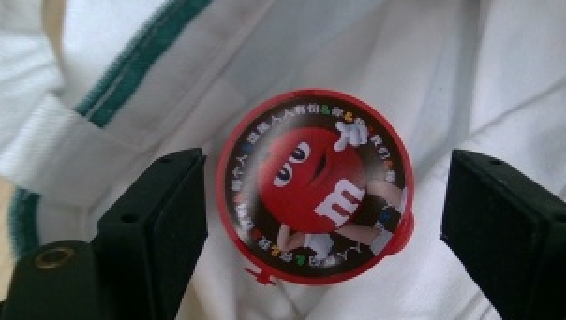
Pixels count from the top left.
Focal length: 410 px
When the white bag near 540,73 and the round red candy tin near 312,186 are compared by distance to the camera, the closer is the round red candy tin.
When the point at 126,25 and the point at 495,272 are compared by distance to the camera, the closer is the point at 495,272.
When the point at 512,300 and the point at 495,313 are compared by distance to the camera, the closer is the point at 512,300.
